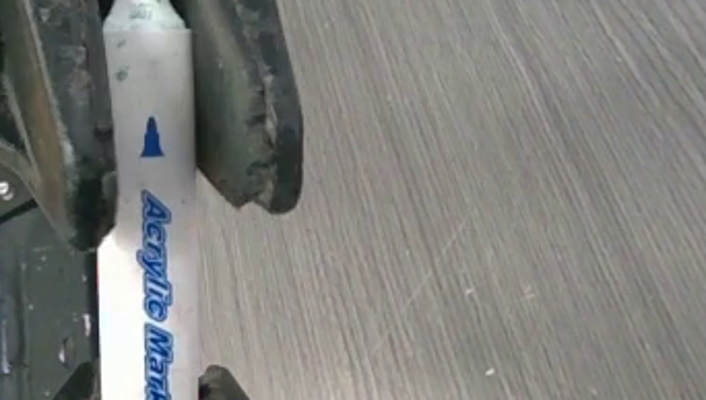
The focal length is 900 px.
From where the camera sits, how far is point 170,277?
0.110m

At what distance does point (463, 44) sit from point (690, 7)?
0.089 meters

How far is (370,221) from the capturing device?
1.314 feet

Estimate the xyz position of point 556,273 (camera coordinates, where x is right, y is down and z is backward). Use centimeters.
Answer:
(7.4, 2.8, -35.5)

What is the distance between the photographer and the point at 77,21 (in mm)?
98

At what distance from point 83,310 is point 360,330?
156 millimetres

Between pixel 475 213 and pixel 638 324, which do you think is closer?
pixel 638 324

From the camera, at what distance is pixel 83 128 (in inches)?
3.73

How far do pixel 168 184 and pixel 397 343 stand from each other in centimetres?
26.6

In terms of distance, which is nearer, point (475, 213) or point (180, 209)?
point (180, 209)

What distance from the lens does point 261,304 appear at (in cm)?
40.3

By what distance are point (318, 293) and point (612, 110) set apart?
0.137 m

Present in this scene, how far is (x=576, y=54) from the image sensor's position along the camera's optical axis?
1.305 ft

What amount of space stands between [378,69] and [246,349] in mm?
147

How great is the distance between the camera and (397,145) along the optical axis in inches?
16.27

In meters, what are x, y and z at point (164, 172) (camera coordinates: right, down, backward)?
(-0.023, -0.004, -0.109)

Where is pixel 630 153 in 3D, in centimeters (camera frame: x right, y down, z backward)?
(10.1, -1.6, -36.7)

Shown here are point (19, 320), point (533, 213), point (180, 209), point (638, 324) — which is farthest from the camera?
point (19, 320)

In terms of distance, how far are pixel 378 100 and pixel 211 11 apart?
0.327 m

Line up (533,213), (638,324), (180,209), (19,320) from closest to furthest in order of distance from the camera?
(180,209)
(638,324)
(533,213)
(19,320)

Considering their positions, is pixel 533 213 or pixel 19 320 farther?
pixel 19 320

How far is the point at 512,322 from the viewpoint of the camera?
352 mm

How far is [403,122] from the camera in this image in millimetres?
419
